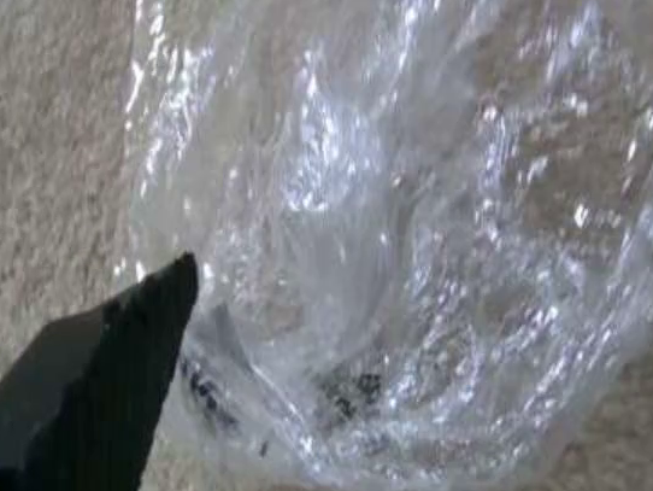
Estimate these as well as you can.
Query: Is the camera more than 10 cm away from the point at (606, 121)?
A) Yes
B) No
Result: A)
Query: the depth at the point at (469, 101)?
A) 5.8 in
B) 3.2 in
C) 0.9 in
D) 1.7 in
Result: A)
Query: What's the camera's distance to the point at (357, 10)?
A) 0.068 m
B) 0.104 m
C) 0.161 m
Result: C)
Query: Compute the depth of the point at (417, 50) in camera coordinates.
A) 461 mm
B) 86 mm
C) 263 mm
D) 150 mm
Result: D)
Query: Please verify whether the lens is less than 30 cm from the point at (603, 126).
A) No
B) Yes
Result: B)
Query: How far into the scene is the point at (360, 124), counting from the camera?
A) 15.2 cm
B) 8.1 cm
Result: A)
